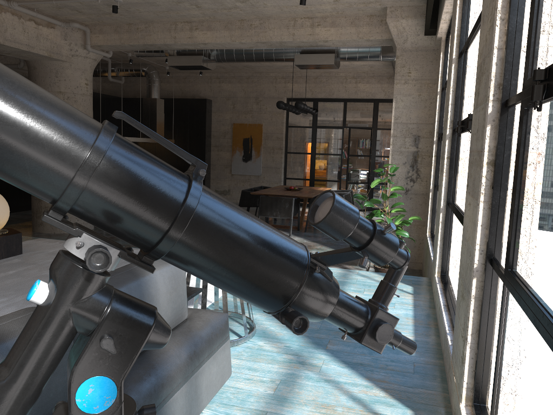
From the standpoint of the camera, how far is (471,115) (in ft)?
9.26

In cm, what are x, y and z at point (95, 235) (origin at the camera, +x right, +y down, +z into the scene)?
(-19, 3, 50)

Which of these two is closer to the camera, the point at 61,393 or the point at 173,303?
the point at 61,393

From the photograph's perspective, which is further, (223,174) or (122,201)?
(223,174)

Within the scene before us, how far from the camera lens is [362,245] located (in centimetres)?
55

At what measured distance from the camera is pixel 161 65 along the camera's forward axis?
12.9 metres

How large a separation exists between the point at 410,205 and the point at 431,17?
2530mm

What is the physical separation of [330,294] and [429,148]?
6.58 m

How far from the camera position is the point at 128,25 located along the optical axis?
805 cm

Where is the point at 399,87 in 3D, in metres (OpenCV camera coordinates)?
(1.74, -1.70, 6.79)

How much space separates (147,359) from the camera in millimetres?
1894

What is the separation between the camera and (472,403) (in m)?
2.03

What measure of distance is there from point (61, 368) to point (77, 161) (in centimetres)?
125

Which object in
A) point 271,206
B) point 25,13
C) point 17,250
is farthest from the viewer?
point 271,206

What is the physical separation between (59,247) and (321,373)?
394 cm

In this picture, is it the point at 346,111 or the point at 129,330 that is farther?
the point at 346,111

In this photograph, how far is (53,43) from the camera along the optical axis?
7.89m

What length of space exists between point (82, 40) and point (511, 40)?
26.3 feet

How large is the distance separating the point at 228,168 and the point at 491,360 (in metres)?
12.8

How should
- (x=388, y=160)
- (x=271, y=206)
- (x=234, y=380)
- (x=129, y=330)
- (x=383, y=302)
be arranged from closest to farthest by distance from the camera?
(x=129, y=330) → (x=383, y=302) → (x=234, y=380) → (x=271, y=206) → (x=388, y=160)

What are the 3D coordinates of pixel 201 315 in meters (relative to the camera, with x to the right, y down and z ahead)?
(-0.37, 0.54, 2.38)

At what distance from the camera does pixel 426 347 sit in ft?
10.1

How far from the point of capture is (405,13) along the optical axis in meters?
6.49
